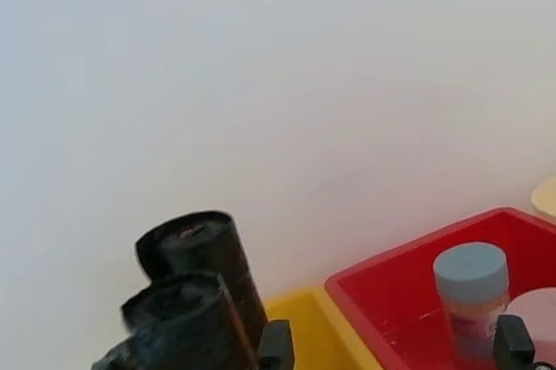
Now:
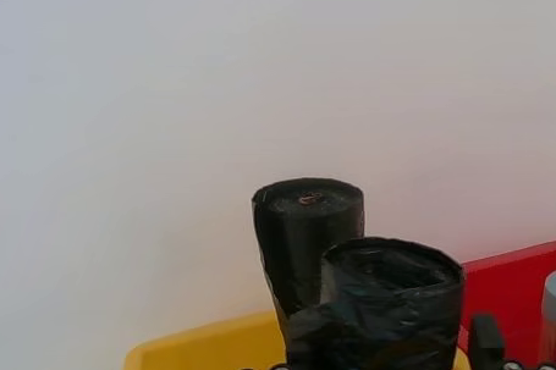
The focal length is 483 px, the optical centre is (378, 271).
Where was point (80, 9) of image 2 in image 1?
out of view
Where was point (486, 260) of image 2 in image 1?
[399, 249]
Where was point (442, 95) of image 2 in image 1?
[329, 110]
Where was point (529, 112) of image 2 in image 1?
[418, 108]
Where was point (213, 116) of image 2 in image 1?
[120, 169]
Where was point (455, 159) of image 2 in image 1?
[355, 163]
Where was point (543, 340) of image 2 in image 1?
[443, 314]
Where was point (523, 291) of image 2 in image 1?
hidden
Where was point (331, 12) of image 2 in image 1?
[205, 60]
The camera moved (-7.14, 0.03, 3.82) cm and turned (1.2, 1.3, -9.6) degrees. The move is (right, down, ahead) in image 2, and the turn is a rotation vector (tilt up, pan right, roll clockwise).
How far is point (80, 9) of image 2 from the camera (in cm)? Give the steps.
Same point in image 1: out of view, so can't triangulate
Depth by eye ~ 24.3 cm
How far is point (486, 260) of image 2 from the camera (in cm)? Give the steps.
Same point in image 1: (399, 249)
Lens distortion: small
With the camera's turn undone = (399, 249) rotated by (-1.2, -1.3, 9.6) degrees = (391, 262)
Shift in x = 391 - 486 = -95 px
Pixels from centre = 391 - 378 = 13 px
Depth = (focal length * move right - pixels from centre * move ahead) / shift = (483 * (-7.14) - 13 * 3.82) / (-95) = (-3448.62 - 49.66) / (-95) = -3498.28 / (-95) = 36.8 cm
